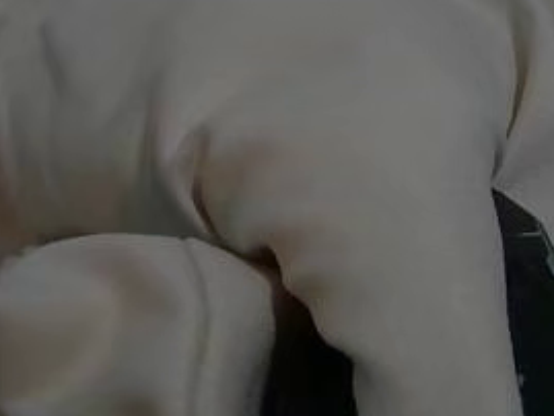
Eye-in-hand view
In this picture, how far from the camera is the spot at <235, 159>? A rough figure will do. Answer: The spot at <235, 159> sits about 9 centimetres away.
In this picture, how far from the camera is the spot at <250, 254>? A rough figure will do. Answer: The spot at <250, 254> sits about 9 centimetres away.
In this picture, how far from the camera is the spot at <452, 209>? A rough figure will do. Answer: The spot at <452, 209> sits about 8 centimetres away.
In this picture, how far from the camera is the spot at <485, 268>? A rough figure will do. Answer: The spot at <485, 268> sits about 7 centimetres away.
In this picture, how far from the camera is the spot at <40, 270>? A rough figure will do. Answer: The spot at <40, 270> sits about 9 centimetres away.
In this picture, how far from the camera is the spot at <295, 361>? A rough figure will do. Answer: The spot at <295, 361> sits about 7 centimetres away.
